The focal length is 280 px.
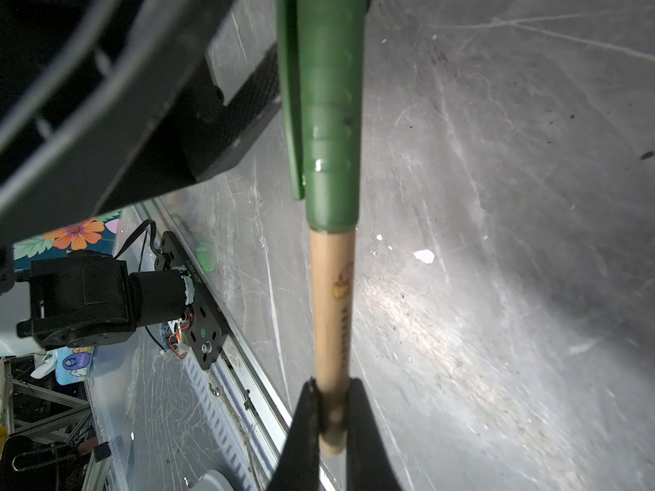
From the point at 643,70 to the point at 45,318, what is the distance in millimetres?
435

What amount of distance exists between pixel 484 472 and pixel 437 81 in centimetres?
22.9

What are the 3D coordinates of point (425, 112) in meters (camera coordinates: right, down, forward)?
(0.067, -0.085, 0.184)

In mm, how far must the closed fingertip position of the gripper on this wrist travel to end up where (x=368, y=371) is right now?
129

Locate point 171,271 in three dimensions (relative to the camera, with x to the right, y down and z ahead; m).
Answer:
(-0.205, 0.032, 0.366)

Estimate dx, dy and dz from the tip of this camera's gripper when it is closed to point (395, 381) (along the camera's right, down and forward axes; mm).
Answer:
(49, 43, 104)

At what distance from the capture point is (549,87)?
0.469 feet

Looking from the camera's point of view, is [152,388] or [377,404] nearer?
[377,404]

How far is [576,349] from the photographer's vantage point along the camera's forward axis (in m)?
0.14

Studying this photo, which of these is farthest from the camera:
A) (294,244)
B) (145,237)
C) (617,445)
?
(145,237)

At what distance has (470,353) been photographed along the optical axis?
0.17 metres

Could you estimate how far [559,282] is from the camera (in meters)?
0.14

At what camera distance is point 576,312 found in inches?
5.46

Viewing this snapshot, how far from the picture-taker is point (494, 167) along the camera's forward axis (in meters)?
0.16

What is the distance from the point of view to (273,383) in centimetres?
28.2

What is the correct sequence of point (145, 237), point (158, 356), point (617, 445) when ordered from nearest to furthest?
point (617, 445) → point (158, 356) → point (145, 237)

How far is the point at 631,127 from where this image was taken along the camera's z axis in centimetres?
12.5

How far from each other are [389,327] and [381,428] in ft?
0.23

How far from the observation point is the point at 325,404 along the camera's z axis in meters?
0.08

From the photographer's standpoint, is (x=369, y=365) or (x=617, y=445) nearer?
(x=617, y=445)

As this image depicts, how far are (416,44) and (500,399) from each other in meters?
0.22

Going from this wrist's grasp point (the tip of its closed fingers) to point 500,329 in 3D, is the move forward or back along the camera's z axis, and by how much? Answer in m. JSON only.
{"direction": "forward", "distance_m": 0.063}

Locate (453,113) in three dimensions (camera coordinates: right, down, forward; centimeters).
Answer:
(8.1, -7.9, 17.3)

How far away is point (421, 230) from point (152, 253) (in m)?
0.45

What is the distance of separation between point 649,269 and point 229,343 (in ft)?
1.13

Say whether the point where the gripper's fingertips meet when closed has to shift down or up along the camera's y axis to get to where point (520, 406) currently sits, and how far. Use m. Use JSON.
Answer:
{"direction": "down", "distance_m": 0.036}

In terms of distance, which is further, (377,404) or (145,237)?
(145,237)
